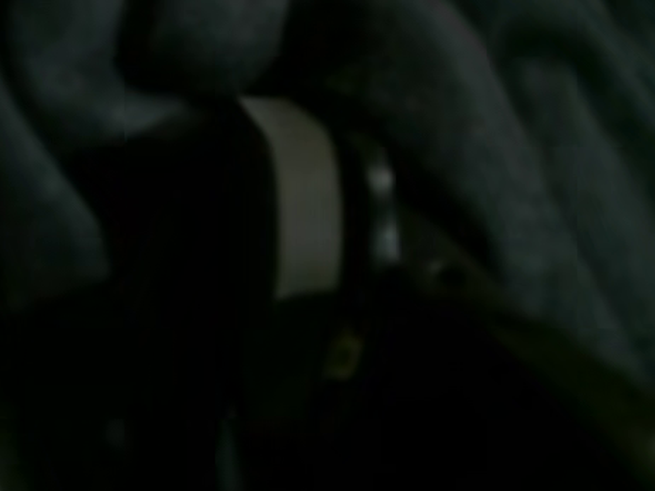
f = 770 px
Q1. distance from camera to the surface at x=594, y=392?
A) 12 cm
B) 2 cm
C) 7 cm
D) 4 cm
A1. C

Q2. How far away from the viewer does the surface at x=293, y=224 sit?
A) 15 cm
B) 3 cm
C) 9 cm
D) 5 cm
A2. C

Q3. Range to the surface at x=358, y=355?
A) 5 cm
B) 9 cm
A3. B

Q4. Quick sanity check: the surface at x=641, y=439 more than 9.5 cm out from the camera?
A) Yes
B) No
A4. B

